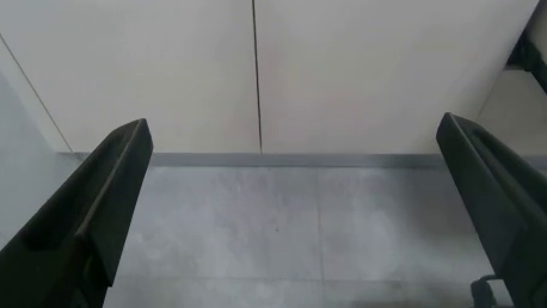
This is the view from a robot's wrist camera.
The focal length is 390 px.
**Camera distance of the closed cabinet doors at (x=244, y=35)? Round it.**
23 inches

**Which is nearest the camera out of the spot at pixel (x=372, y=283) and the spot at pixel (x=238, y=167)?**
the spot at pixel (x=372, y=283)

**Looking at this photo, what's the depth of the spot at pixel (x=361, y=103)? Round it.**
27 inches

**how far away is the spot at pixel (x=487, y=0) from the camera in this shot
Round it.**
21 inches

